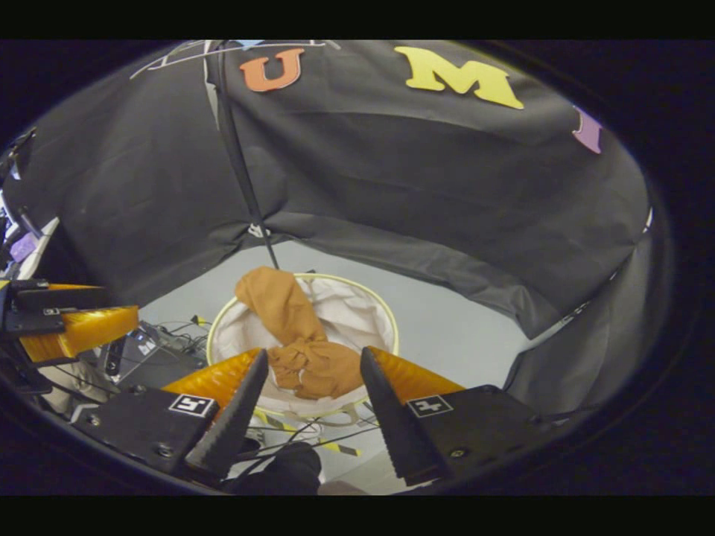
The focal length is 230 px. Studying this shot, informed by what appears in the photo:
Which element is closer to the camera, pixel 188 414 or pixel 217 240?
pixel 188 414

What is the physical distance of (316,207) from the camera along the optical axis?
3.298ft

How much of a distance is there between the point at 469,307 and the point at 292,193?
970mm

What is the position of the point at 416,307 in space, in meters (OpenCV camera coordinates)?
(0.249, 0.178, 0.892)

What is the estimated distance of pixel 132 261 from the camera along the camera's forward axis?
802 millimetres

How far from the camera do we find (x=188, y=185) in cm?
73.3

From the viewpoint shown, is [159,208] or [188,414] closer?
[188,414]

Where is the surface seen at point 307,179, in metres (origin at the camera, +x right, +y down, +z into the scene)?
(-0.193, -0.432, 0.868)

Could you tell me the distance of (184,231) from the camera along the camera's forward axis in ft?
3.080

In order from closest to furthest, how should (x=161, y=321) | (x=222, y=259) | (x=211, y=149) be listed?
(x=211, y=149) → (x=161, y=321) → (x=222, y=259)

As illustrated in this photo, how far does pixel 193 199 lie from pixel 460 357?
140.0 cm

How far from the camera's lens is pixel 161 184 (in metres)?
0.652

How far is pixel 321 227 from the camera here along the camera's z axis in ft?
3.594

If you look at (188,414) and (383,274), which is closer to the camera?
(188,414)

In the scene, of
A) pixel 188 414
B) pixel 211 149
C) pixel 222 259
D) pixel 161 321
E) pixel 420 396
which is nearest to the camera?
pixel 188 414

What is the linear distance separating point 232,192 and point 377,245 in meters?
0.740

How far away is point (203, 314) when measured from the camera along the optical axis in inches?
37.83

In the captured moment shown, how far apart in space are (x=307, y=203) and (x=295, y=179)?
154 millimetres

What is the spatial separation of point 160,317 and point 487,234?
169.4cm

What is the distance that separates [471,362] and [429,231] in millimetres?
613

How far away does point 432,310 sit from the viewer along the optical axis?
881 mm

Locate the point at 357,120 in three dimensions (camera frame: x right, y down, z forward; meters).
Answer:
(0.036, -0.569, 0.593)

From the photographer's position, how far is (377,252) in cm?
109.1
